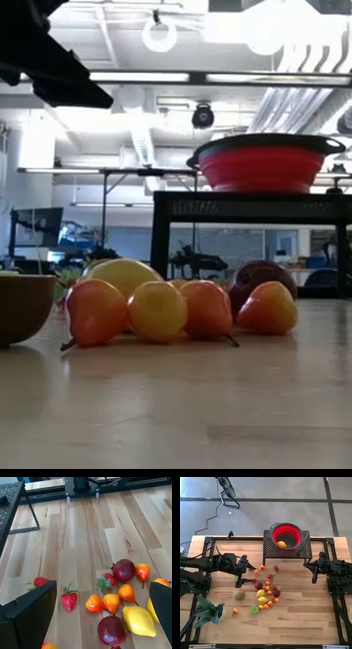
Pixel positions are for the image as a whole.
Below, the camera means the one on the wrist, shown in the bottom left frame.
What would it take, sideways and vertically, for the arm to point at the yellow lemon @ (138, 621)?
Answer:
right by 2.7in, down by 4.7in
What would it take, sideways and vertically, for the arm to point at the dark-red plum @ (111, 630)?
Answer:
right by 0.9in, down by 5.0in
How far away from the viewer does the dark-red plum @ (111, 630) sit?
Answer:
about 9.6in
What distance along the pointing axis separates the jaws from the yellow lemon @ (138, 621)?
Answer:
about 4.3in
